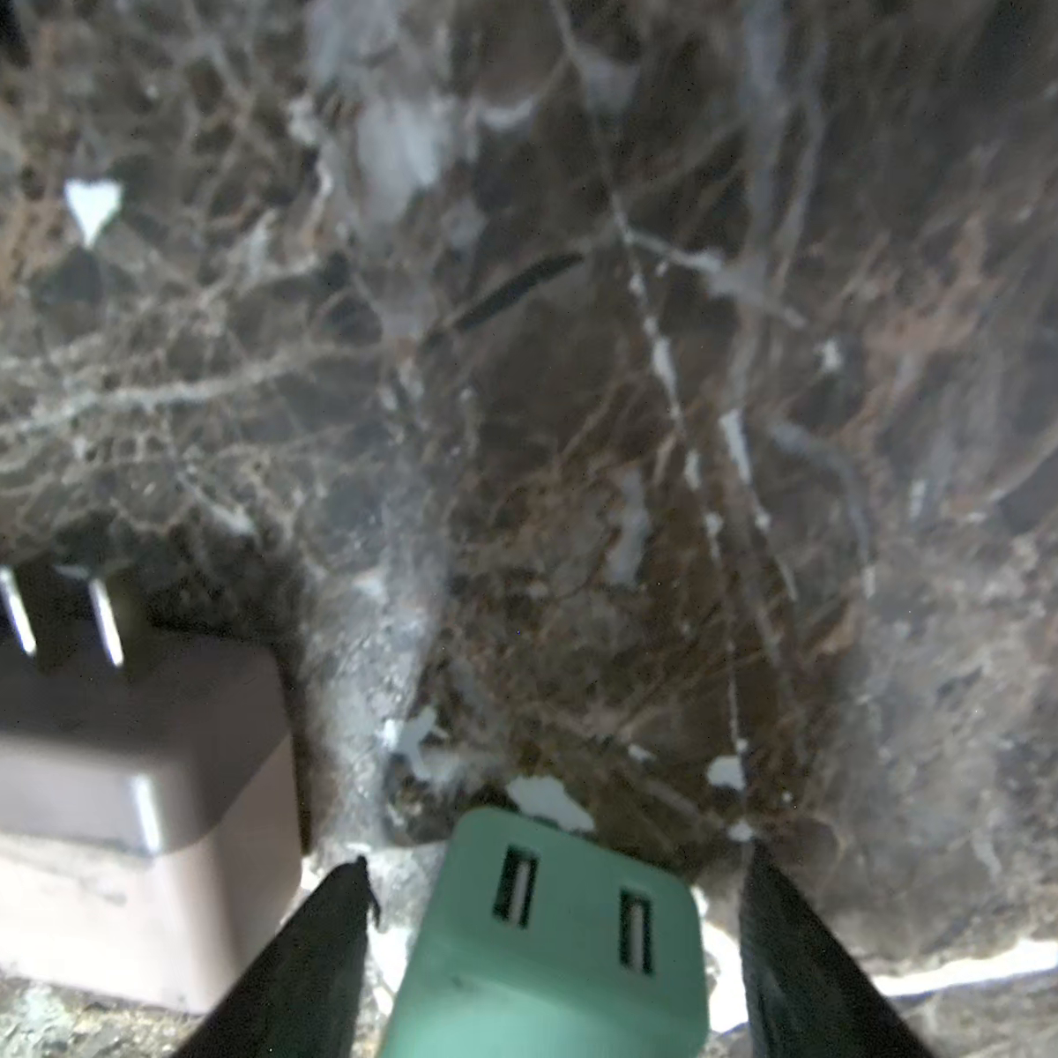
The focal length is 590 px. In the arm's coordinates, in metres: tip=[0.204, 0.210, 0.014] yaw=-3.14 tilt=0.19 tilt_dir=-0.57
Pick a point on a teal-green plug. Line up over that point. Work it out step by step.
Teal-green plug: pixel (555, 944)
Going straight down, the gripper lands at: (552, 875)
Gap right in the picture ~ 0.003 m
Gap up in the picture ~ 0.006 m (measured parallel to the ground, though from here the point appears below the landing spot)
Picture right, in the arm's axes = (cos(yaw), sin(yaw)) = (cos(-3.14), sin(-3.14)) = (-1.000, -0.002)
Picture up, in the arm's axes = (-sin(yaw), cos(yaw)) = (0.002, -1.000)
Move = gap right * picture right + gap up * picture up = 0.003 * (-1.000, -0.002) + 0.006 * (0.002, -1.000) = (-0.003, -0.006) m
Target = tip + move = (0.204, 0.210) + (-0.003, -0.006) = (0.201, 0.204) m
Length of the move = sqrt((-0.003)**2 + (-0.006)**2) = 0.007 m
Lined up already (within 0.02 m)? 0.007 < 0.02, so yes
